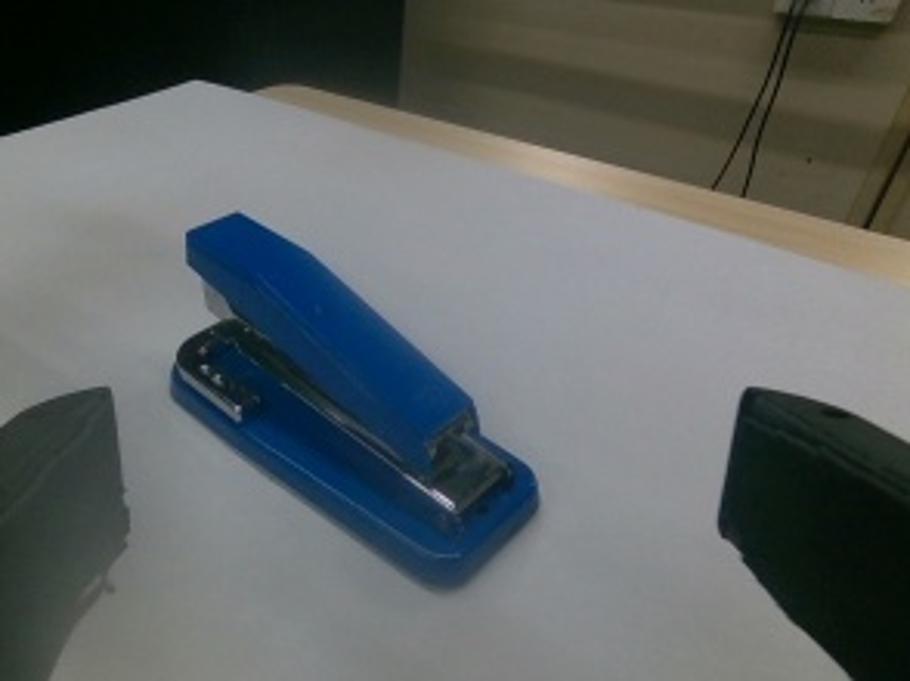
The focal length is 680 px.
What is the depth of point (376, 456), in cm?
19.5
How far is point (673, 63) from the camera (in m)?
1.258
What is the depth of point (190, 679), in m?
0.163
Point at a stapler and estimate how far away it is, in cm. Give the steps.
Pixel: (301, 379)
Edge pixels: (276, 475), (395, 333)
Size in the image = √((395 − 276)² + (475 − 333)²) = 185 px
True size ≈ 5.8 cm
Distance = focal length × true size ÷ size in the image = 680 × 5.8 ÷ 185 = 21.3 cm
